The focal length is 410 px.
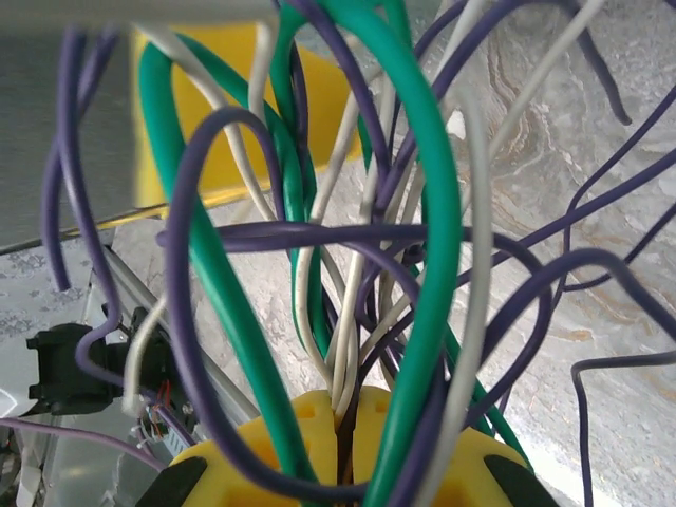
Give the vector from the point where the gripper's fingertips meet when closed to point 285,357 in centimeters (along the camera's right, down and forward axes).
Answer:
(-4.9, 5.7, 27.7)

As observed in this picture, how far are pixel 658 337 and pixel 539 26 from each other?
185 mm

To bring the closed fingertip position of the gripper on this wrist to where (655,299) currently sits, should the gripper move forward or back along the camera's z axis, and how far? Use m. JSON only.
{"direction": "forward", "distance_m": 0.101}

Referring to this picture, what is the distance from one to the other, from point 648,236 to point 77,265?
78.2 cm

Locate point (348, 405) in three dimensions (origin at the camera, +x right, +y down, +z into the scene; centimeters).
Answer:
(0.2, 3.0, 8.2)

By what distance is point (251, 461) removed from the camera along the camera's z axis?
53mm

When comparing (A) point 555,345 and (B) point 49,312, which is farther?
(B) point 49,312

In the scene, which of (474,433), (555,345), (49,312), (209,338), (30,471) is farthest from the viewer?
(30,471)

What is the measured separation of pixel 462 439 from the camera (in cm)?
6.7

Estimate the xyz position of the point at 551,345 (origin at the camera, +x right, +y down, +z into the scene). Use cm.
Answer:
(11.8, 5.1, 22.7)

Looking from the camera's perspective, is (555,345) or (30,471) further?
(30,471)

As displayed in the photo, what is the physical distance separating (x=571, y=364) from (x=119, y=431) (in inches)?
24.31

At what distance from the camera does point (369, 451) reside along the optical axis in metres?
0.064

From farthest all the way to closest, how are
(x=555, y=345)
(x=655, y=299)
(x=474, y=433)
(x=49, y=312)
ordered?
(x=49, y=312), (x=555, y=345), (x=655, y=299), (x=474, y=433)

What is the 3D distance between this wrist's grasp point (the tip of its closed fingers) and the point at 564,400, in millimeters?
181

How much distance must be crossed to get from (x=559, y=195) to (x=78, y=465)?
832 millimetres

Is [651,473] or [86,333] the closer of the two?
[651,473]

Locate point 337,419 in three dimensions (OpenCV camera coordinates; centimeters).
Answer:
(0.0, 3.1, 7.8)

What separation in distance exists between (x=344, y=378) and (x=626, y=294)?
181 mm

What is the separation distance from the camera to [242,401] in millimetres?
408

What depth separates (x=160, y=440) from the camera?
510 millimetres

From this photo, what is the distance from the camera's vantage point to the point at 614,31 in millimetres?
218

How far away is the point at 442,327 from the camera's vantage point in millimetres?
53

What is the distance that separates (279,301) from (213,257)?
33.6 cm

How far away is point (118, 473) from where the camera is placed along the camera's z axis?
588 millimetres

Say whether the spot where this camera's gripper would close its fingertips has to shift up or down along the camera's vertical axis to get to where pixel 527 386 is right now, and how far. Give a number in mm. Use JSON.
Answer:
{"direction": "down", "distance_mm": 40}

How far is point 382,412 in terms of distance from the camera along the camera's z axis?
79mm
